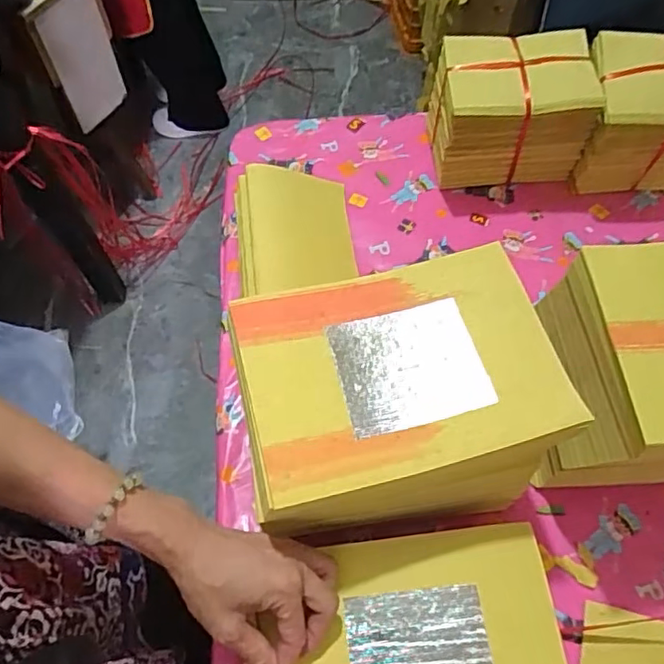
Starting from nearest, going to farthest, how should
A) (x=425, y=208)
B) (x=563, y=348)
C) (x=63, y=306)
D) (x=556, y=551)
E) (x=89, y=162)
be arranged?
(x=563, y=348), (x=556, y=551), (x=425, y=208), (x=89, y=162), (x=63, y=306)

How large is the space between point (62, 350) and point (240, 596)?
0.787m

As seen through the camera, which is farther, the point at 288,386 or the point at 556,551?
the point at 556,551

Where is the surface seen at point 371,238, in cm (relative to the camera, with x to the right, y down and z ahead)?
(4.7, -11.1, 69.8)

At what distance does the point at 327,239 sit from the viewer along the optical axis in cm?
64.7

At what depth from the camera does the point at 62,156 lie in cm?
122.1

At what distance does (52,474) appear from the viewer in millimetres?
363

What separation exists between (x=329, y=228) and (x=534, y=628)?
1.381ft

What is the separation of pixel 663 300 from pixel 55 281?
4.670 feet

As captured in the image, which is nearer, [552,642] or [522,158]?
[552,642]

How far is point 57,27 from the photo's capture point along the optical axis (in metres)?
1.207

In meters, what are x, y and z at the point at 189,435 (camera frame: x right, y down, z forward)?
(-0.341, 0.246, 1.400)

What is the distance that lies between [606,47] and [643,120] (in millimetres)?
94

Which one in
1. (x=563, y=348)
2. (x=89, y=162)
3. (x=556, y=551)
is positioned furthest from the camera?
(x=89, y=162)

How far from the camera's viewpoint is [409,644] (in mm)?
440

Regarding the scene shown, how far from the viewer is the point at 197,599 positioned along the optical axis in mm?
389

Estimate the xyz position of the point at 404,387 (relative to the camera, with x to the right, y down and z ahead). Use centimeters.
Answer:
(5.4, 4.1, 43.4)

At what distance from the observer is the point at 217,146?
1.745 m

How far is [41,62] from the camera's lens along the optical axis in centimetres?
116.1

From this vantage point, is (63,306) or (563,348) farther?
(63,306)

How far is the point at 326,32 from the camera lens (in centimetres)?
196.4

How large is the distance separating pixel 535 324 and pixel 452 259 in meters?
0.085

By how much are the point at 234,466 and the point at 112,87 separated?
1.077 meters
